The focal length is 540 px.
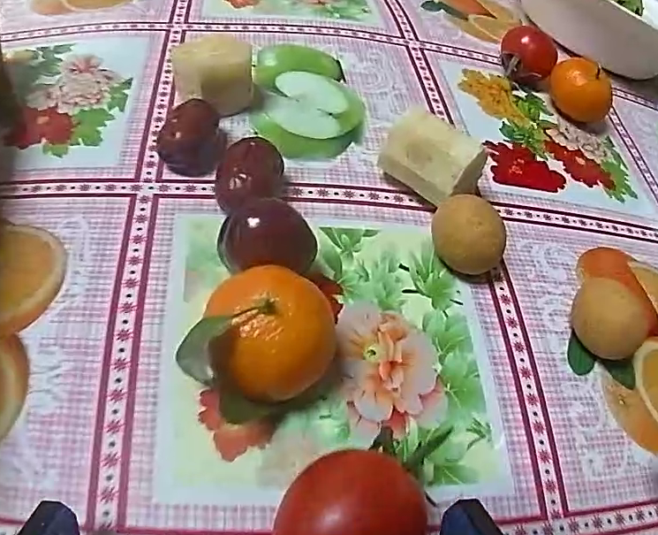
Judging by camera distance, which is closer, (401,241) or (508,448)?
(508,448)

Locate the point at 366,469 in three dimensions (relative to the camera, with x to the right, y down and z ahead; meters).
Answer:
(0.009, 0.042, 0.109)

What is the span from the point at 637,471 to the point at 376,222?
123 millimetres

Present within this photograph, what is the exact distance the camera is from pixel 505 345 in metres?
0.169

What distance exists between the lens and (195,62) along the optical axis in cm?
19.8

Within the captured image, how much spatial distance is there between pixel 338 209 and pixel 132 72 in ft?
0.392

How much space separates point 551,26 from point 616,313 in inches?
9.37

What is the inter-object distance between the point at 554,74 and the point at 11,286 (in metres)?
0.268

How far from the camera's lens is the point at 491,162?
9.01 inches

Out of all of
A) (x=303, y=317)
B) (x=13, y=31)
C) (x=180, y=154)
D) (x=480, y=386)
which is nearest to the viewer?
(x=303, y=317)

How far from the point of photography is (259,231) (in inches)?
5.80

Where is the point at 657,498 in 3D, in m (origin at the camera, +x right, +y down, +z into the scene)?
(0.111, 0.069, 0.143)

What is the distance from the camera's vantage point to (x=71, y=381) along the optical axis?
0.135 metres

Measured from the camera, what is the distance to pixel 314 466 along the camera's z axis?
11.2cm

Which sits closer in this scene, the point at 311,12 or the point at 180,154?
the point at 180,154

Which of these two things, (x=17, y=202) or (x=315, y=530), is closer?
(x=315, y=530)

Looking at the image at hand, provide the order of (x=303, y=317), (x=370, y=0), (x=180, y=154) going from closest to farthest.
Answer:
(x=303, y=317)
(x=180, y=154)
(x=370, y=0)

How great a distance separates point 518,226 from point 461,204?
44 millimetres

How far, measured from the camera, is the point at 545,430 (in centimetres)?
15.2

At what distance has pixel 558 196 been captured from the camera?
22.4 cm

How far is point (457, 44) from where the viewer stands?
0.950ft

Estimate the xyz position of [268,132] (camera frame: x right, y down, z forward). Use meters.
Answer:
(-0.023, -0.055, 0.213)

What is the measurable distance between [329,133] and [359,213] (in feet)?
0.147
